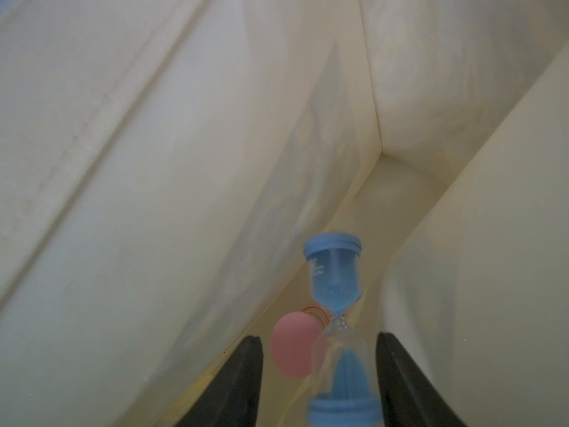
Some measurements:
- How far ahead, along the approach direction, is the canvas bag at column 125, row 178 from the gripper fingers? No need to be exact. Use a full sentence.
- Counting only the direction the gripper points, the canvas bag at column 125, row 178 is ahead of the jaw tips by 0.03 metres.
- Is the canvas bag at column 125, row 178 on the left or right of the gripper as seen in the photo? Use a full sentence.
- To grasp the canvas bag at column 125, row 178, the jaws have to slide left.
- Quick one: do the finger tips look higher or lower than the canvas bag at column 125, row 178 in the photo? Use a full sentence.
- In the photo, the finger tips appear lower than the canvas bag at column 125, row 178.
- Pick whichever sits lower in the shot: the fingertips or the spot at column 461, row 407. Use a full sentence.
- In the shot, the spot at column 461, row 407 appears lower than the fingertips.
